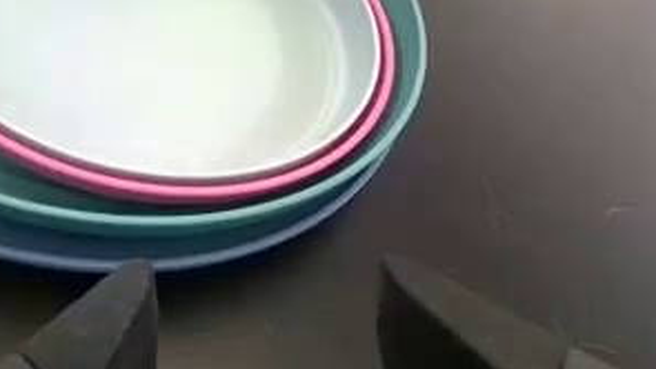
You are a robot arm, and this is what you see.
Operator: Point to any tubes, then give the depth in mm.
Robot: I don't see the tubes anywhere in the frame.
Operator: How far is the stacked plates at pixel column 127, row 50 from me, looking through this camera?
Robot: It's 256 mm away.
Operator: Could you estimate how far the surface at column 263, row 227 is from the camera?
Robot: Approximately 225 mm.
